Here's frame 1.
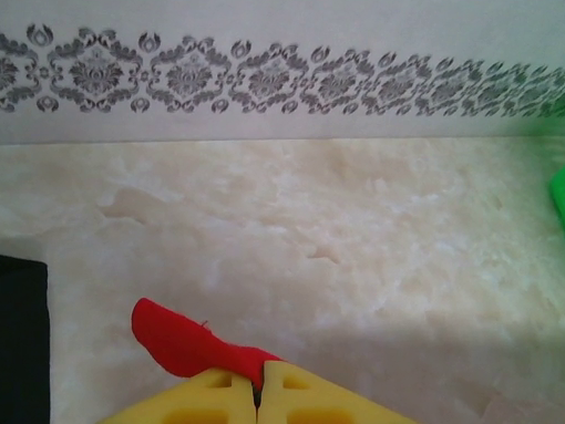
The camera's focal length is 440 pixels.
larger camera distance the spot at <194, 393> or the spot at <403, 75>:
the spot at <403, 75>
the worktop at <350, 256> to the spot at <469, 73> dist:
0.191 metres
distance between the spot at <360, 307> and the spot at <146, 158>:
0.204 metres
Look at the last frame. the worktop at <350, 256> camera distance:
0.365 metres
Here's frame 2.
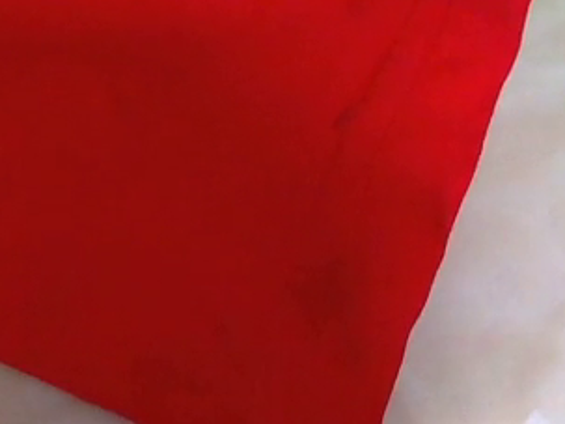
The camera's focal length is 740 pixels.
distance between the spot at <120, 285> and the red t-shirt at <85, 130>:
0.023 metres
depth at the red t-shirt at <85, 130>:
0.107 metres
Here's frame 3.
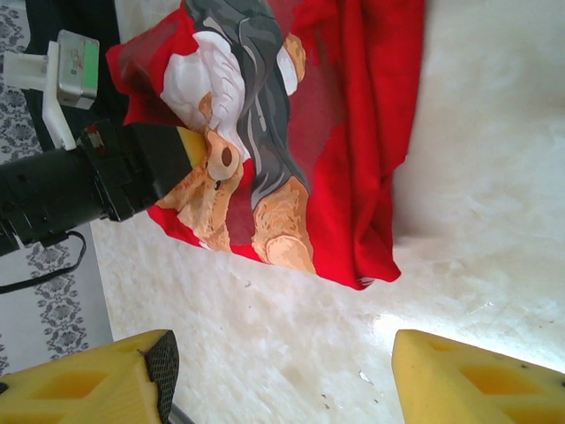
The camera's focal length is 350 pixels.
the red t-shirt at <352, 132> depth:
0.171 metres
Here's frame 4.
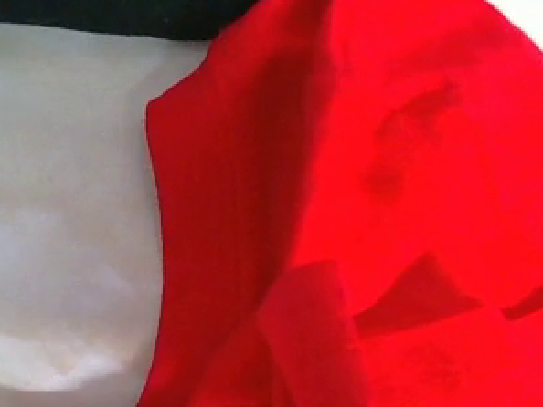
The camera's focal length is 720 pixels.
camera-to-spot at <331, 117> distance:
0.181 metres
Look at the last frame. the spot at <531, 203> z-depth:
0.202 metres
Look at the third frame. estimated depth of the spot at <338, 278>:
0.182 metres
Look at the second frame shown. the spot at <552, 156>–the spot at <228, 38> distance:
0.065 metres
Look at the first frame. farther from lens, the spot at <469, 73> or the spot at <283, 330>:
the spot at <469, 73>
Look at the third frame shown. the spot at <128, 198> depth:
0.241 metres
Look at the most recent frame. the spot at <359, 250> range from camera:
0.183 metres
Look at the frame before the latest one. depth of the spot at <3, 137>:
0.620 metres
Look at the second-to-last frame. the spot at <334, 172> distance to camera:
0.170 metres
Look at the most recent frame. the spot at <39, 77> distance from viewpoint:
0.187 metres
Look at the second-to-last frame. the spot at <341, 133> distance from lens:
0.170 metres
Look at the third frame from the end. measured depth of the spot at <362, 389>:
0.120 metres
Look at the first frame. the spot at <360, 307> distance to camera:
0.346 metres
